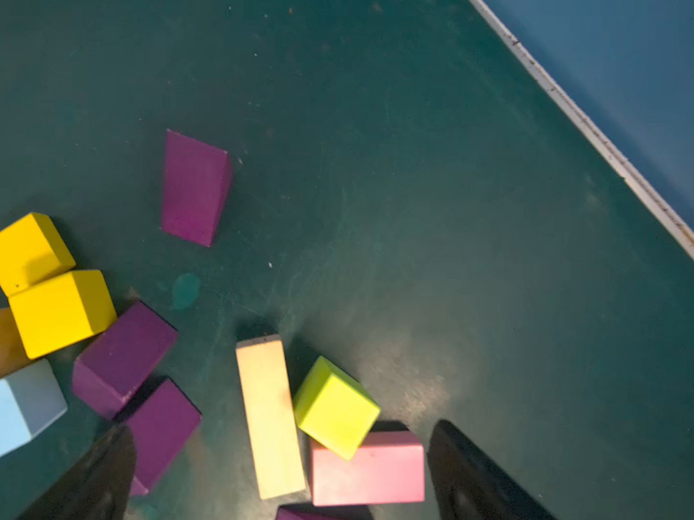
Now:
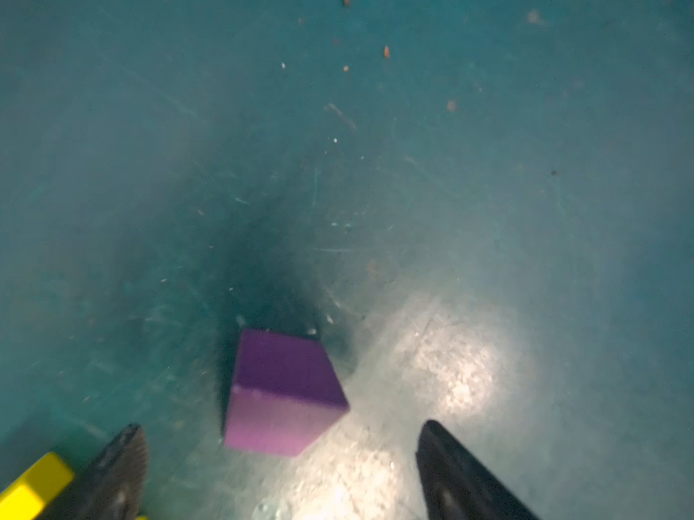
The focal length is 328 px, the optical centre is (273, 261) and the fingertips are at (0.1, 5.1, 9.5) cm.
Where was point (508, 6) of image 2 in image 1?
out of view
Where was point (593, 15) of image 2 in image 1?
[410, 11]
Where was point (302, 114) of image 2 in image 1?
[238, 36]
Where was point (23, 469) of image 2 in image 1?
[30, 210]
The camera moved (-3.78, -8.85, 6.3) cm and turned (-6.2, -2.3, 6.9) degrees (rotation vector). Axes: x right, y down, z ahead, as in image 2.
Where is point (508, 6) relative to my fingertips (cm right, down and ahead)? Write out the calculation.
In image 1: out of view, so can't triangulate
Depth ≈ 10.9 cm
Right of the camera ≈ 7.9 cm
Down from the camera ≈ -7.9 cm
From the fingertips = (right, down, depth) − fingertips = (7.9, -7.9, 10.9) − (0.1, 5.1, 9.5) = (7.8, -13.0, 1.4) cm
Between the fingers? no
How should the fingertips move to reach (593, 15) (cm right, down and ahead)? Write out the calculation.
In image 1: (410, 11)
Lens distortion: small
Without the rotation = (410, 11) rotated by (6.2, 2.3, -6.9) degrees = (403, -74)
Shift in x = 403 − 593 = -190 px
Pixels from centre = 403 − 273 = 130 px
Depth = (focal length × move right − pixels from centre × move ahead) / shift = (328 × (-3.78) − 130 × 6.3) / (-190) = (-1239.84 − 819) / (-190) = -2058.84 / (-190) = 10.8 cm
Right of the camera ≈ 10.6 cm
Down from the camera ≈ -7.6 cm
From the fingertips = (right, down, depth) − fingertips = (10.6, -7.6, 10.8) − (0.1, 5.1, 9.5) = (10.5, -12.7, 1.3) cm
Between the fingers? no
